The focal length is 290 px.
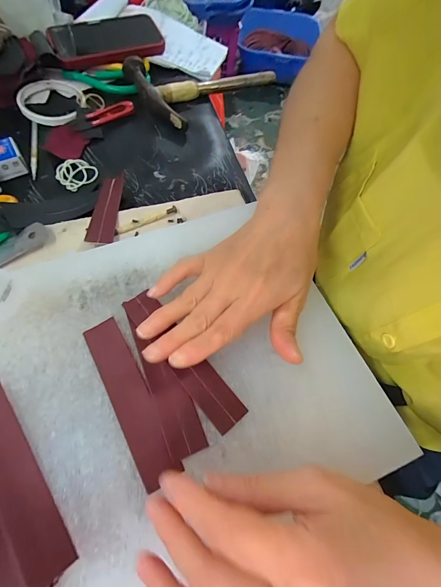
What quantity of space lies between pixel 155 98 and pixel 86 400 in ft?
1.339

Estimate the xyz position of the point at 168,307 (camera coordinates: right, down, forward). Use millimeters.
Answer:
(-40, 12, 216)

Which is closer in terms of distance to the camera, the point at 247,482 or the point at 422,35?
the point at 247,482

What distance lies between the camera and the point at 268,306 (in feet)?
0.688

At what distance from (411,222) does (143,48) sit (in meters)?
0.494

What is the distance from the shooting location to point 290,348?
0.201 m

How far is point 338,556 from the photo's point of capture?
10.7 cm

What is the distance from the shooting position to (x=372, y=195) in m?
0.245

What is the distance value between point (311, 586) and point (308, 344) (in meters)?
0.161

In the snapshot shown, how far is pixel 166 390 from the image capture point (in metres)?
0.205

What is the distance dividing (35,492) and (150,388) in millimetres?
94

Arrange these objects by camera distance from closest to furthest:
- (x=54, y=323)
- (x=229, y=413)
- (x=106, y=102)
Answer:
(x=229, y=413) < (x=54, y=323) < (x=106, y=102)

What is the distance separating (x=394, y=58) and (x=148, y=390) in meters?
0.302

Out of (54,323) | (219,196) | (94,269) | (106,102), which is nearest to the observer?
(54,323)

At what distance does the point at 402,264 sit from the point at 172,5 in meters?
0.661

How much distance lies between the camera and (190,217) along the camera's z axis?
31.9 centimetres

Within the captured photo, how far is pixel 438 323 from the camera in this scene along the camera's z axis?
0.668 ft

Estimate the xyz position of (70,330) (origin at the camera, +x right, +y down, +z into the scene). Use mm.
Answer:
(-121, 31, 224)

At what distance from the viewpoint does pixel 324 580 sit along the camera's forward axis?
0.326 ft

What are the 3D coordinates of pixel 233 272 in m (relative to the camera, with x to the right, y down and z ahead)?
(0.009, -0.014, 0.219)

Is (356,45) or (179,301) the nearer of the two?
(179,301)

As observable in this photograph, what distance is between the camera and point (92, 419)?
0.632 feet

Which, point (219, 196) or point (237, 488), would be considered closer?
point (237, 488)
